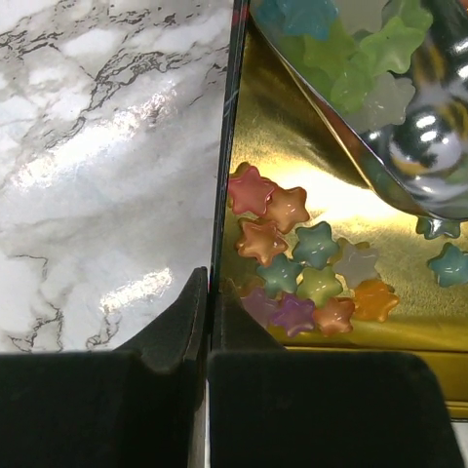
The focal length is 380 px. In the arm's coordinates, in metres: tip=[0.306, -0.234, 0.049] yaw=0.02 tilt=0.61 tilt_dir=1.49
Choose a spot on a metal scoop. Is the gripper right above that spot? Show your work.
Metal scoop: pixel (446, 165)
Going straight down, the gripper lands at: (217, 267)
Gap right in the picture: about 0.071 m
Gap up in the picture: about 0.048 m
Picture right, in the arm's axes = (cos(yaw), sin(yaw)) = (cos(0.02), sin(0.02)) = (1.000, 0.020)
Picture up, in the arm's axes = (-sin(yaw), cos(yaw)) = (-0.020, 1.000)
Move = gap right * picture right + gap up * picture up = 0.071 * (1.000, 0.020) + 0.048 * (-0.020, 1.000) = (0.070, 0.049) m
Target = tip + move = (0.306, -0.234) + (0.070, 0.049) = (0.376, -0.185) m
Length of the move = sqrt(0.070^2 + 0.049^2) = 0.085 m
Lined up (within 0.02 m)? 0.085 >= 0.02, so no
